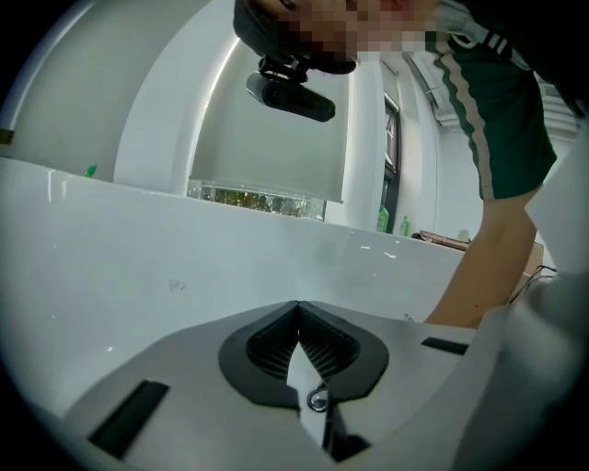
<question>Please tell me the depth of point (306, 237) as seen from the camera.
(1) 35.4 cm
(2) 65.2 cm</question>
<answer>(1)</answer>
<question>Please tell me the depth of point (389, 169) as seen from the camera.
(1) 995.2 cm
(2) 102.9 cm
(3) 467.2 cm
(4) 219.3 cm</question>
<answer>(2)</answer>
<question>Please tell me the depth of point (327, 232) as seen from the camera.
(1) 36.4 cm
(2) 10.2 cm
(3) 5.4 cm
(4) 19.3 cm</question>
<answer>(1)</answer>
